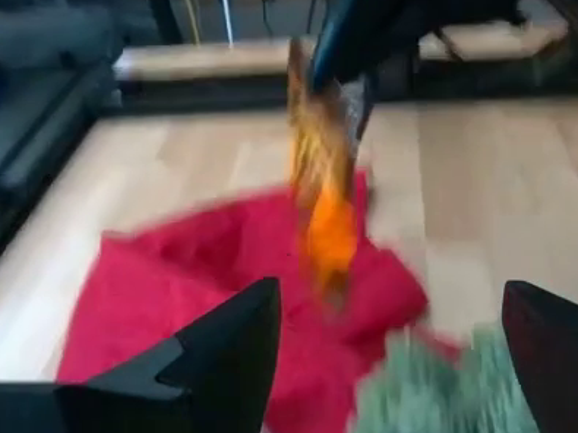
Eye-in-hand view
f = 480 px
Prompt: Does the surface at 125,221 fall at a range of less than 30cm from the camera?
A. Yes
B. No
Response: B

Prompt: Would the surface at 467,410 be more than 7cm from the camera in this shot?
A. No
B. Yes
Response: B

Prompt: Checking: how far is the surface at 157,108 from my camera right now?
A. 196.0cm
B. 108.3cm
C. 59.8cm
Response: C

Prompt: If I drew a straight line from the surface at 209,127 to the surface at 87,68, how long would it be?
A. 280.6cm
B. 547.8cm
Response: A

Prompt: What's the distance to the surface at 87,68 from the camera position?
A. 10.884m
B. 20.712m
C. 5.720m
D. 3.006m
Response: D

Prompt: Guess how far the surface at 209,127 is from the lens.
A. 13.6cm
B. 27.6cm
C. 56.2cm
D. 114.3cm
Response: C

